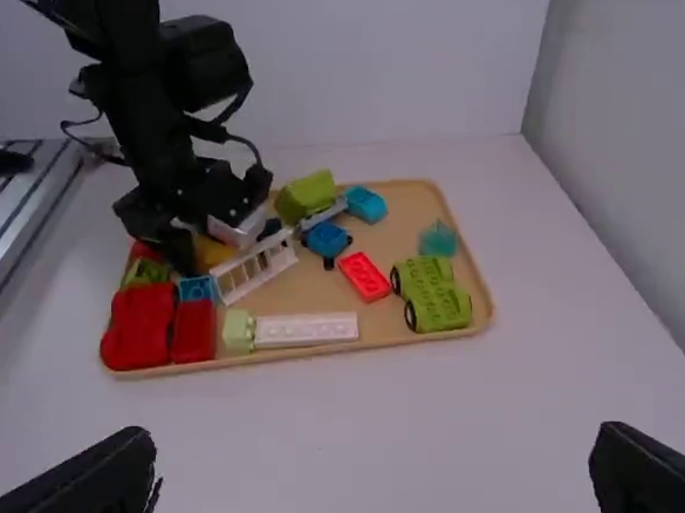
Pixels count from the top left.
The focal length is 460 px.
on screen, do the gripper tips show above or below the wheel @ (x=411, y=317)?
Below.
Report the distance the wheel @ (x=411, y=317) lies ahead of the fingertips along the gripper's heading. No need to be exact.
~31 centimetres.
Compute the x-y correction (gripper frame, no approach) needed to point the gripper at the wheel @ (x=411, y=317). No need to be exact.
Right by 4 centimetres / down by 15 centimetres.
